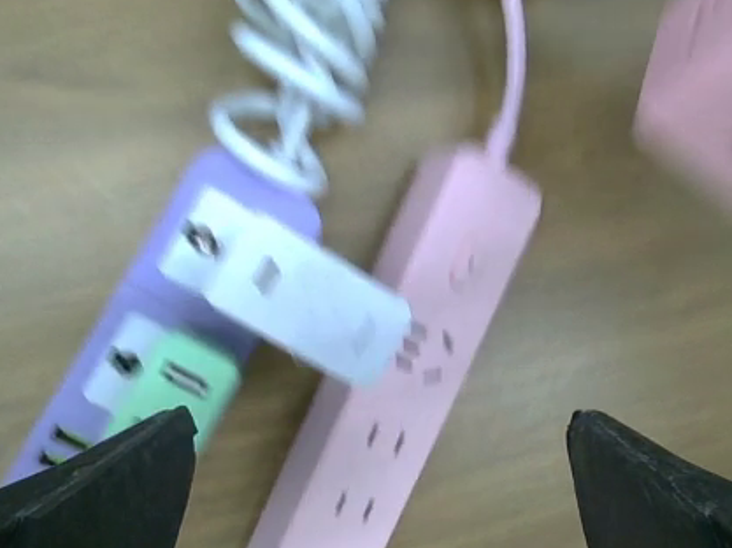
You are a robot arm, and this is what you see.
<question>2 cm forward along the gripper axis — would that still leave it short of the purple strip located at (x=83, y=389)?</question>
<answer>yes</answer>
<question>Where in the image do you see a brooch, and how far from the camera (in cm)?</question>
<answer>I can't find the brooch in this picture.</answer>
